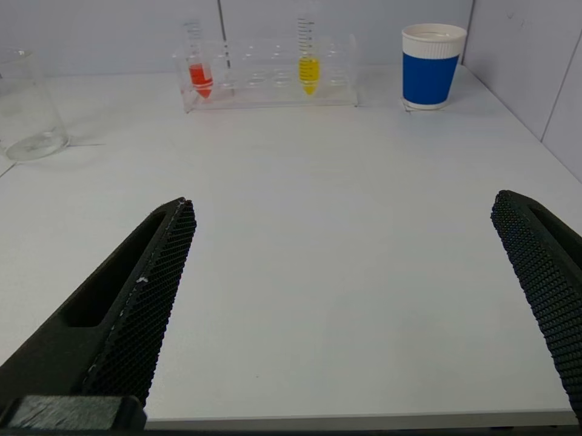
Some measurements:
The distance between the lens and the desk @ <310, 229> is 32.7 centimeters.
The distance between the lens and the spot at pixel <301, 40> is 50.8 centimeters.
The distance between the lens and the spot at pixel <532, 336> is 23.1 centimeters.
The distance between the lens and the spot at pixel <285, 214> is 34.7 centimeters.
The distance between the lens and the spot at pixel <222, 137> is 47.3 centimeters.
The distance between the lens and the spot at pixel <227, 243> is 32.0 centimeters.
